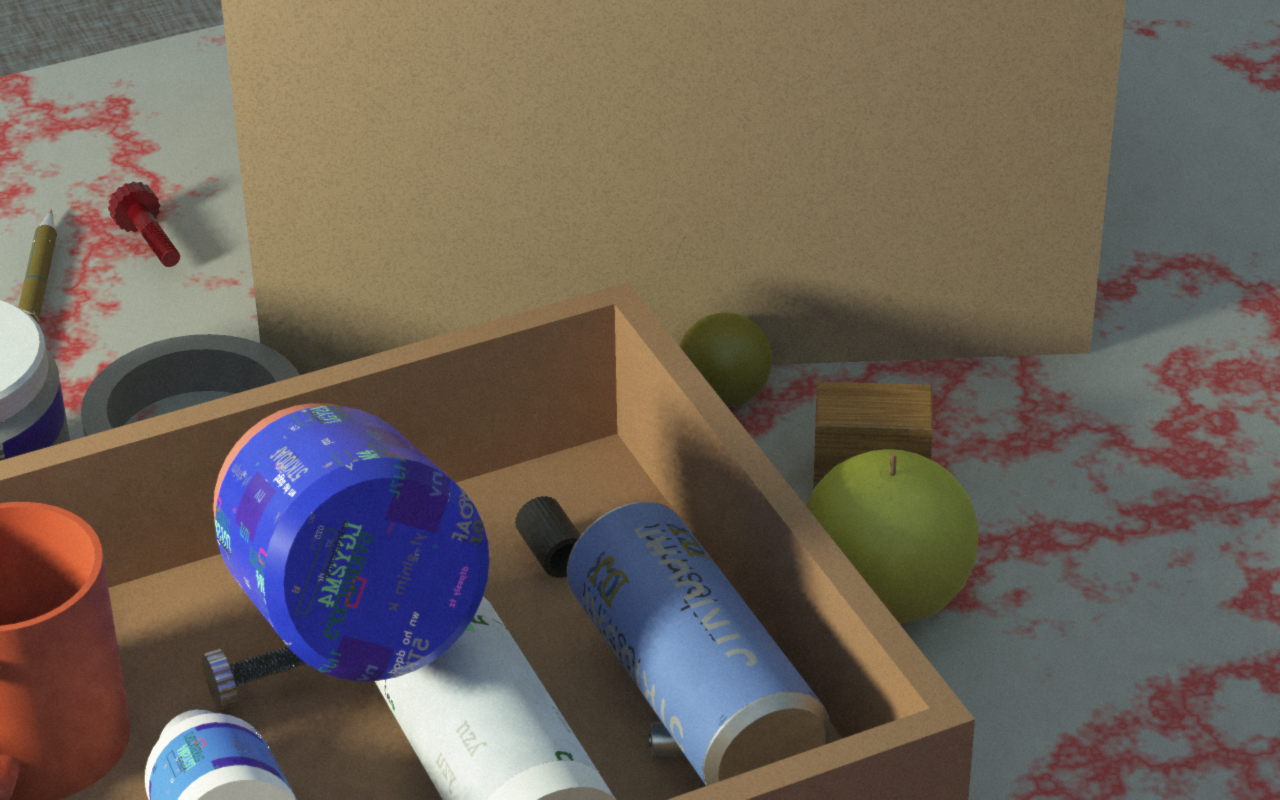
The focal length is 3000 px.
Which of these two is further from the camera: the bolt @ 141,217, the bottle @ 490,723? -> bolt
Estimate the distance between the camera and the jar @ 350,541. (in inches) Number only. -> 42.9
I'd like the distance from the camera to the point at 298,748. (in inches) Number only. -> 46.6
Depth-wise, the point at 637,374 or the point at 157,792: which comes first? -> point at 157,792
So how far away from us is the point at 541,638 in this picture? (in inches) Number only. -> 48.5
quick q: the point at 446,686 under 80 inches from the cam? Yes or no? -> Yes.
